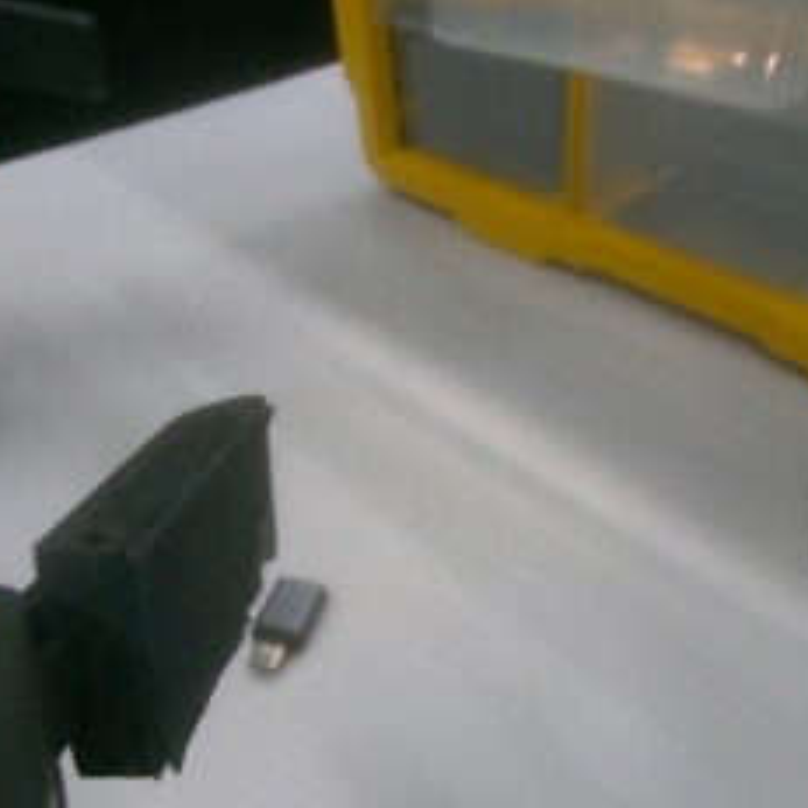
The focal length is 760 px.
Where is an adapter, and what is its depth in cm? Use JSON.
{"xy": [288, 620], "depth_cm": 20.3}
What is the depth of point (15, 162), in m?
0.471
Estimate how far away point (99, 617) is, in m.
0.063
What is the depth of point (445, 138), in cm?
38.4
